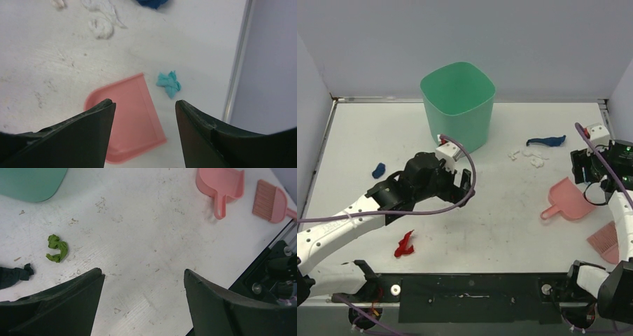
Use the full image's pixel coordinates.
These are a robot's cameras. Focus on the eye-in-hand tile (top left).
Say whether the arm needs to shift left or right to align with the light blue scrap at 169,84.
The answer is right.
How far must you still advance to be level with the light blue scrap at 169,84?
I'd say 10.9 centimetres.
